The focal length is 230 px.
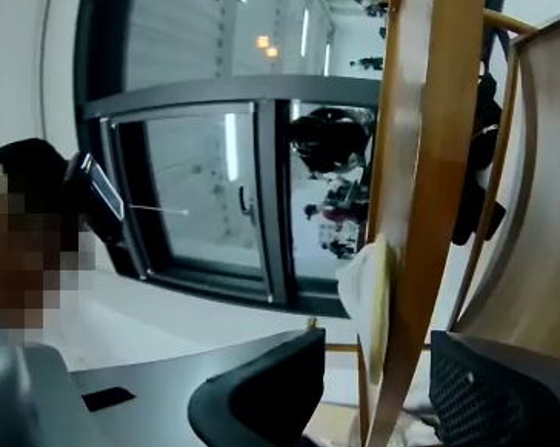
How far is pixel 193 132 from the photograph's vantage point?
1.01 meters

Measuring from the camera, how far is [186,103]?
2.685ft

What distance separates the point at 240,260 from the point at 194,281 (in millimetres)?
274

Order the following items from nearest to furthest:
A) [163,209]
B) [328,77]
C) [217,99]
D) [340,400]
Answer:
[328,77], [217,99], [340,400], [163,209]

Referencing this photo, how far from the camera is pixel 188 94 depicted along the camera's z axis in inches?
31.05

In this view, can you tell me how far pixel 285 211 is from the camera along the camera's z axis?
958 mm

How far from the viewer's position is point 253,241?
3.771ft

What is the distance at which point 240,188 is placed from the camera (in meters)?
0.97

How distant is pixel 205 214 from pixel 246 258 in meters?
0.30

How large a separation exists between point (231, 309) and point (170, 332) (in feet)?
0.98

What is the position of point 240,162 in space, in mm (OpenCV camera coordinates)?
(-165, -246, 972)

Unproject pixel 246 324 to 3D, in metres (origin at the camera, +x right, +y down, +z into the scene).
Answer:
(-0.163, 0.445, 1.035)

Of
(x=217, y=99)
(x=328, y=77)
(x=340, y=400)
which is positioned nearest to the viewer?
(x=328, y=77)

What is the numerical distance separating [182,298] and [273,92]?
1.05m

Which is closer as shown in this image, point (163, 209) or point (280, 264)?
point (280, 264)

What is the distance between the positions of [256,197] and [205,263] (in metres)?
0.66

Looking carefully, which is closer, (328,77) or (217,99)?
(328,77)

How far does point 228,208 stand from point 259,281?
0.39m

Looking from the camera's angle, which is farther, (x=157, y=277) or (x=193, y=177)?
(x=157, y=277)

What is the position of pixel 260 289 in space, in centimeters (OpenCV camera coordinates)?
(-10.1, 31.7, 114.9)

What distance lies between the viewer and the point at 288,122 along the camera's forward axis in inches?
32.16

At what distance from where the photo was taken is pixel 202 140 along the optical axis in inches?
39.72

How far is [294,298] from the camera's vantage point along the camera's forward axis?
112.8cm
